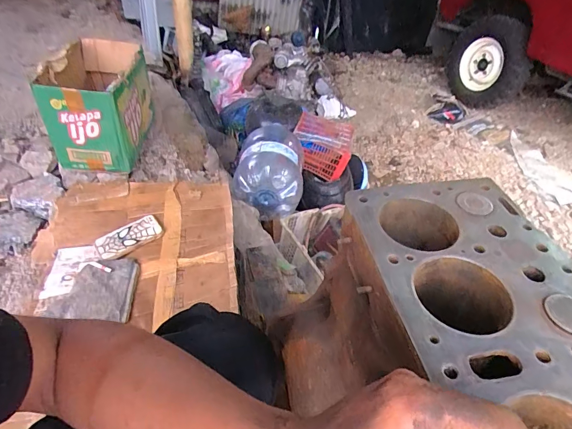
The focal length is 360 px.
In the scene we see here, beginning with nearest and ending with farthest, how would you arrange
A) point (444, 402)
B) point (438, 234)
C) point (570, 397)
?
1. point (444, 402)
2. point (570, 397)
3. point (438, 234)

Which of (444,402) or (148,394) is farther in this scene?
(148,394)

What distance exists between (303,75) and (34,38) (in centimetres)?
114.8

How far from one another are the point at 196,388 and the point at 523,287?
0.919ft

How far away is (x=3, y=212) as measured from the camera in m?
0.932

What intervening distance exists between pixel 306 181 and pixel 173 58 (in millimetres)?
1112

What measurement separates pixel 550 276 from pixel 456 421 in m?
0.217

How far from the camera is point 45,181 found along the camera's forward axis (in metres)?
1.019

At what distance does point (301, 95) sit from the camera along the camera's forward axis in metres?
1.765

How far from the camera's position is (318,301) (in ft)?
1.896

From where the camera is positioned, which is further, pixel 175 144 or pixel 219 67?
pixel 219 67

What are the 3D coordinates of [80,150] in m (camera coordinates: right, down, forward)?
(-0.548, -0.172, 0.973)

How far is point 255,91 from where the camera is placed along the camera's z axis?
1.846m

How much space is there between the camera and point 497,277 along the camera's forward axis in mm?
320

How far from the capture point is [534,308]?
0.296 meters

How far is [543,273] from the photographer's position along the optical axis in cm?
32.3

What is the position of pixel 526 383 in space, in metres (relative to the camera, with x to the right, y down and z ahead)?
(0.167, 0.117, 0.252)

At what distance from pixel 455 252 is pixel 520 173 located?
2323mm

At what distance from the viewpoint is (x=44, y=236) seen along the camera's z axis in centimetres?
88.5

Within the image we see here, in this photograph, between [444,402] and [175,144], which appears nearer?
[444,402]

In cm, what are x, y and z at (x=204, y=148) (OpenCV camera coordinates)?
(-29.4, -23.9, 131.2)

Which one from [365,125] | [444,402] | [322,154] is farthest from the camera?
[365,125]

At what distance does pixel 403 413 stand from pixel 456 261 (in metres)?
0.200
